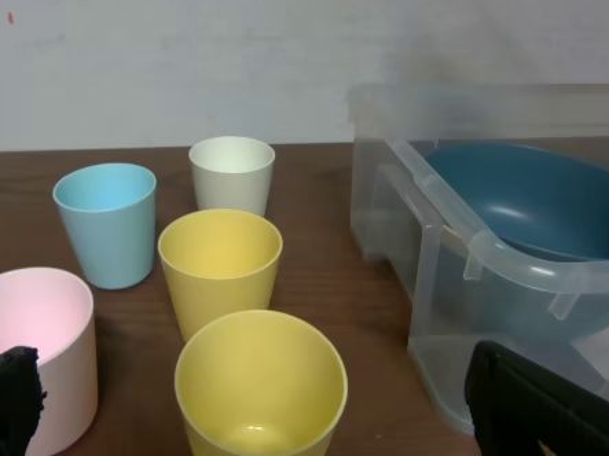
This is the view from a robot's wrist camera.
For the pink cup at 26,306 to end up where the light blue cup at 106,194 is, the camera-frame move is 0.014 metres to the right, 0.069 metres up and 0.106 metres forward.
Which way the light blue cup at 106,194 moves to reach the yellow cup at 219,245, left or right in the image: right.
